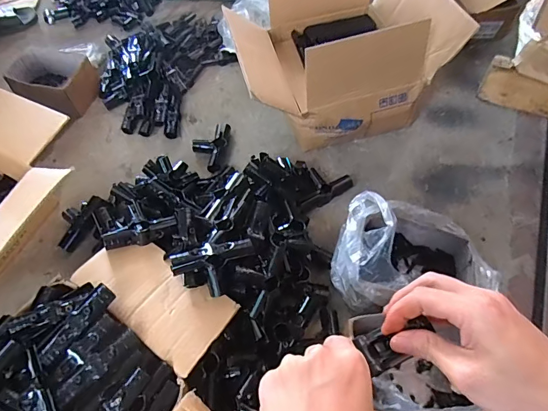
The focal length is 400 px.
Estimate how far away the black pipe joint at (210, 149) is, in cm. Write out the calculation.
Edge pixels: (216, 124), (216, 171)
True size ≈ 11.4 cm
Size in pixels = 171 - 124 = 47 px
Depth = focal length · true size / size in pixels = 400 · 11.4 / 47 = 97.0 cm
